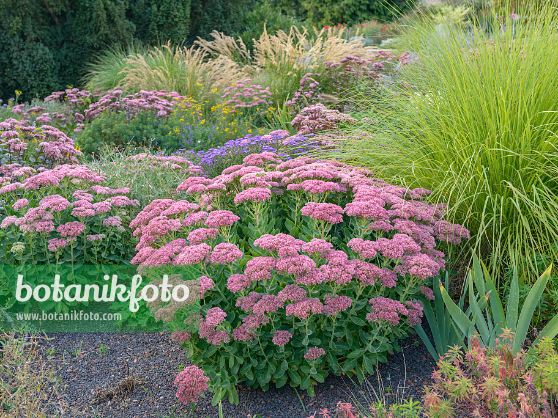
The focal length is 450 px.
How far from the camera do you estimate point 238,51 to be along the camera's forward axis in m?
12.0

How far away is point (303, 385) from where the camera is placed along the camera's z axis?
7.87ft

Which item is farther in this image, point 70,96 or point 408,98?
point 70,96

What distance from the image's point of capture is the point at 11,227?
11.0ft

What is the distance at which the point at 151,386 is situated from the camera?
110 inches

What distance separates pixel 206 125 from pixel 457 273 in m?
5.38

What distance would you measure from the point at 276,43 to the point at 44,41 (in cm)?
800

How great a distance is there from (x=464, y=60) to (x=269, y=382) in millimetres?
2970

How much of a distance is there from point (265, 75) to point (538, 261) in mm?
7013

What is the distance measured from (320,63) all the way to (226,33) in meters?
8.21

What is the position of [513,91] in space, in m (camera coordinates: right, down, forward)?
(1.70, -0.85, 3.30)

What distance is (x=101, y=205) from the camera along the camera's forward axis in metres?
3.24

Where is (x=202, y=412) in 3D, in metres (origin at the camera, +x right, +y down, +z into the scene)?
(-0.43, 1.15, 2.53)

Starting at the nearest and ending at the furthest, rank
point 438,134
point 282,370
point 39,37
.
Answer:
point 282,370, point 438,134, point 39,37

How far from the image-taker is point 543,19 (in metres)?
3.74

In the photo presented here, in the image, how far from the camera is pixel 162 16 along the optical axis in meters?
13.9

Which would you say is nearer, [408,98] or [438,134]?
[438,134]

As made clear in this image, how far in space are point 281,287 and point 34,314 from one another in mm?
2170

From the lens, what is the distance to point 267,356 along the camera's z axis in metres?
2.40

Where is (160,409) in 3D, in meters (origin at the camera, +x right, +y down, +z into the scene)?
(-0.69, 1.16, 2.58)

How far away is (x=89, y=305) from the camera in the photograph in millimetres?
3596

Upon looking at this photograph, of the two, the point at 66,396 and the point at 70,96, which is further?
the point at 70,96

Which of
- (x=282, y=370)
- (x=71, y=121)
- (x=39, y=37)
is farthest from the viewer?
(x=39, y=37)
